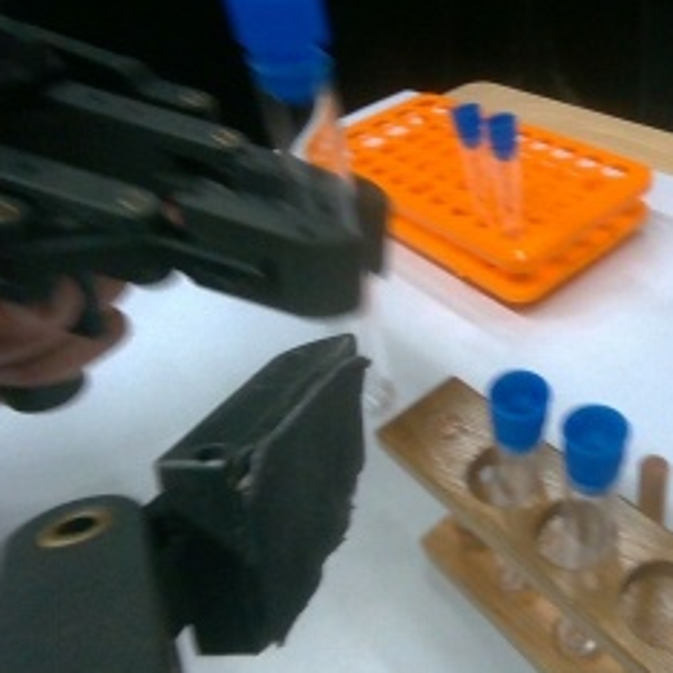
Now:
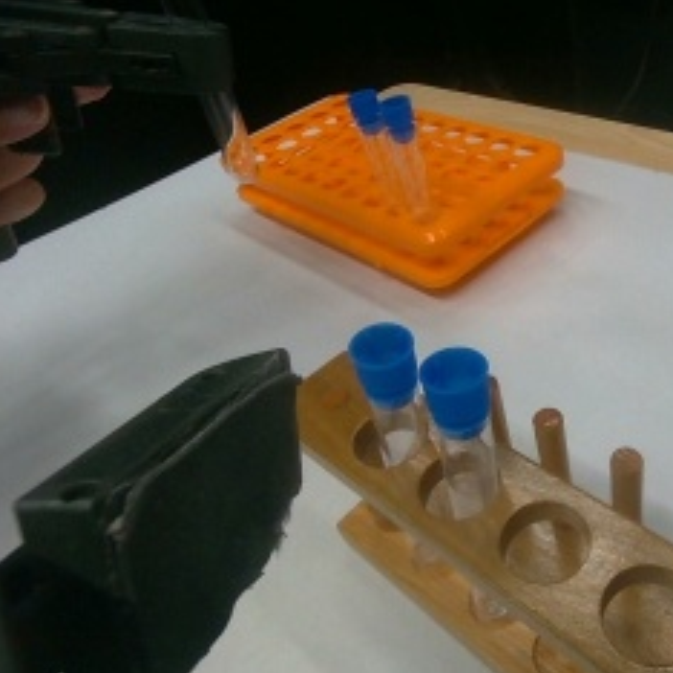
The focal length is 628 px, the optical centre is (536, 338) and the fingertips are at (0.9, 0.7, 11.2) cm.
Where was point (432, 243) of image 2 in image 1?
[522, 260]
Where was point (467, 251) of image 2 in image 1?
[551, 268]
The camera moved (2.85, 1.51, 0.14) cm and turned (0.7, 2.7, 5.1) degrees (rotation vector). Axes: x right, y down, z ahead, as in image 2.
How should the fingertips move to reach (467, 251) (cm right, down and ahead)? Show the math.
Match in image 1: (551, 268)
Lens distortion: small
Corrected for the turn = (551, 268) rotated by (-0.7, -2.7, -5.1) degrees = (516, 276)
Disparity in x = 516 - 467 = 49 px
Pixels from centre = 516 - 536 = -20 px
Depth = (focal length * move right - pixels from centre * move ahead) / disparity = (628 * 2.85 - (-20) * 0.14) / 49 = (1789.8 - (-2.8)) / 49 = 1792.6 / 49 = 36.6 cm
Right of the camera = (x - centre x) * depth / focal length = (467 - 536) * 36.6 / 628 = -4.0 cm
Down from the camera = (y - centre y) * depth / focal length = (251 - 338) * 36.6 / 628 = -5.1 cm
From the fingertips = (right, down, depth) - fingertips = (-4.0, -5.1, 36.6) - (0.9, 0.7, 11.2) = (-4.9, -5.8, 25.4) cm
Between the fingers? no
